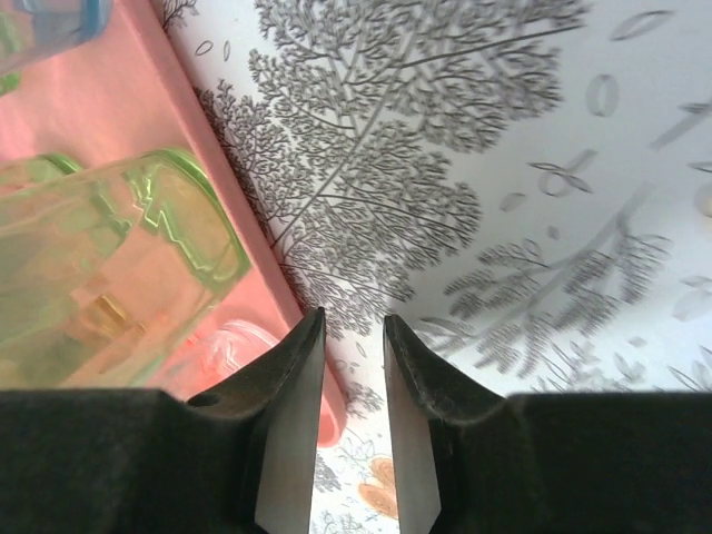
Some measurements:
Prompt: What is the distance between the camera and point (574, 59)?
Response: 8.1 centimeters

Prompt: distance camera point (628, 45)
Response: 7.6 centimeters

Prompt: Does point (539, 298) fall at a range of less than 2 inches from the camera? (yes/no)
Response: No

